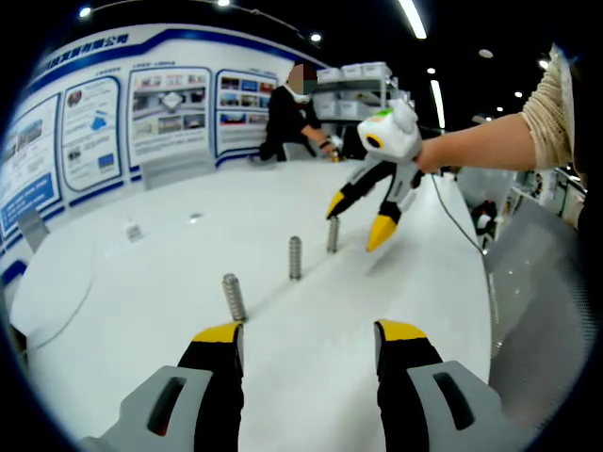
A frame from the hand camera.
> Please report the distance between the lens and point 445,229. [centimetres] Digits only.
40.2
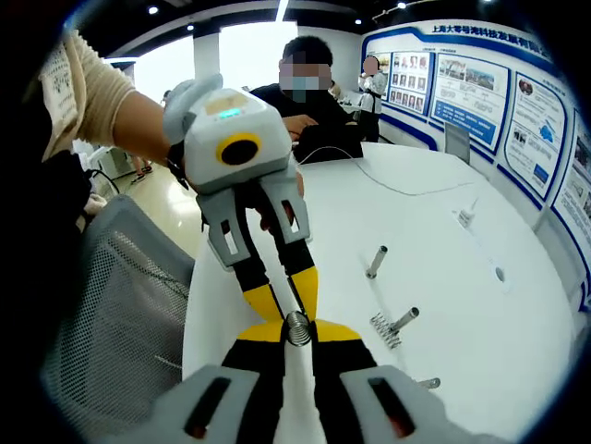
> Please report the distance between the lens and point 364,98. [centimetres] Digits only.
176.0
